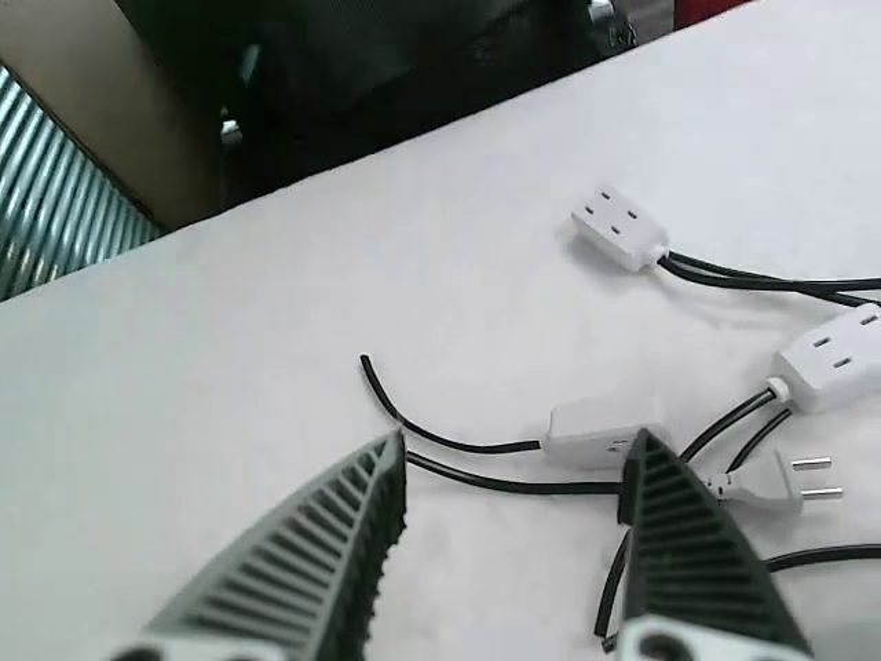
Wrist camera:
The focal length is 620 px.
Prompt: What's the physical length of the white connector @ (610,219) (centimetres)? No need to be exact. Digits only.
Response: 5

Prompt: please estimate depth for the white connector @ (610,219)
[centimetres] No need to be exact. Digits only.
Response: 33

